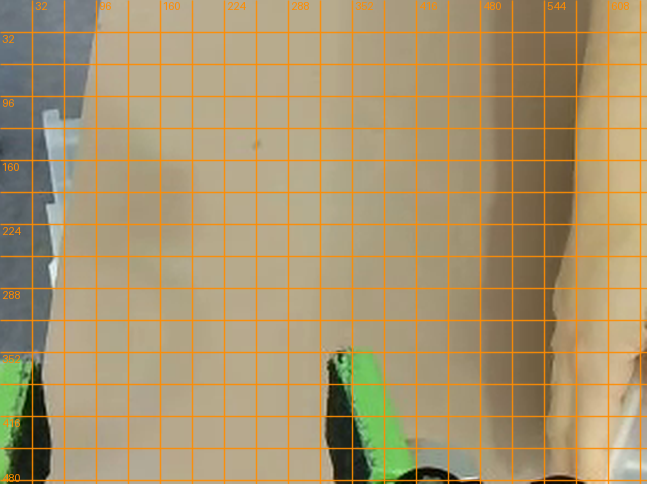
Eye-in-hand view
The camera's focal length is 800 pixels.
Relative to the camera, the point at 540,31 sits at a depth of 35 cm.
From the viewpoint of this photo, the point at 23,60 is 119 cm away.
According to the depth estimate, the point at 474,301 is 36 cm from the camera.
